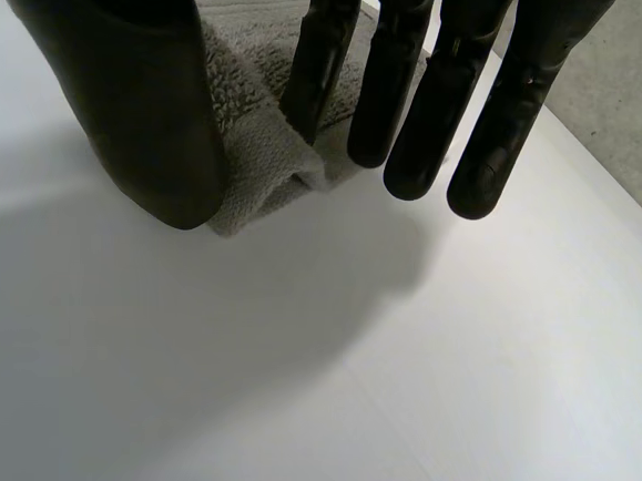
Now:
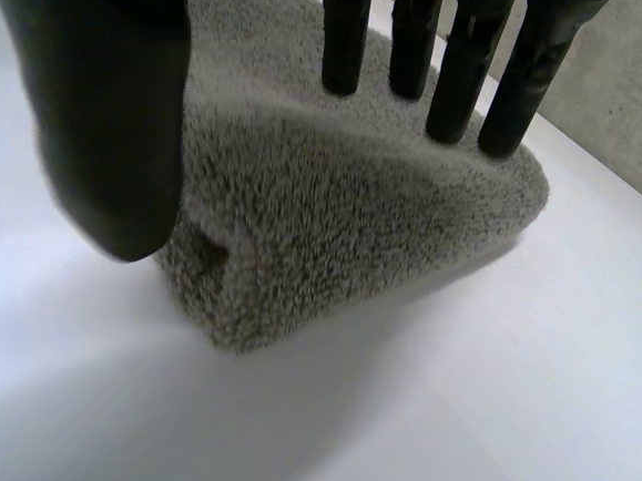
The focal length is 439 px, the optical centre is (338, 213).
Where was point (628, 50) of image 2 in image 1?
out of view
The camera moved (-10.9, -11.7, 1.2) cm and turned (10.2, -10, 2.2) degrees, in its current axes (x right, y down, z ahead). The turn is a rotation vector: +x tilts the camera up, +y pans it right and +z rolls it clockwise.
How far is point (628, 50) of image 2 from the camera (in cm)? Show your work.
Match in image 1: out of view, so can't triangulate
Depth by eye ≈ 54.8 cm
